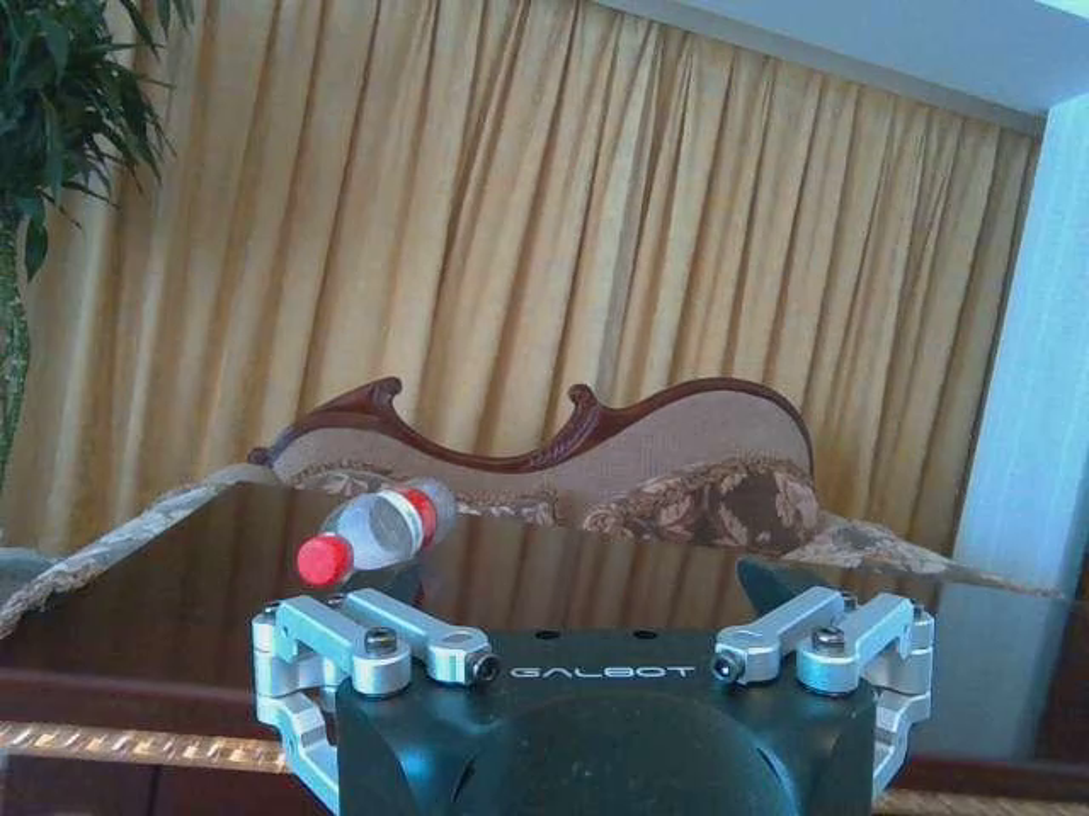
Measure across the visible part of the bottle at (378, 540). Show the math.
True span ≈ 5.6 cm
Edge pixels: (363, 496), (387, 565)
Span in the image = √((387 − 363)² + (565 − 496)²) = 73 px
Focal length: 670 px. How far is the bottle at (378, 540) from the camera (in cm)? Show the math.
Depth = focal length × true span / span in the image = 670 × 5.6 / 73 = 51.4 cm
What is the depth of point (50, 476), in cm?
220.7
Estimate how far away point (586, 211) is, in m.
2.493
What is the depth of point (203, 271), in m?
2.268
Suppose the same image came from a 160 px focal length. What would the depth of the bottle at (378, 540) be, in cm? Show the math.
Depth = focal length × true span / span in the image = 160 × 5.6 / 73 = 12.3 cm
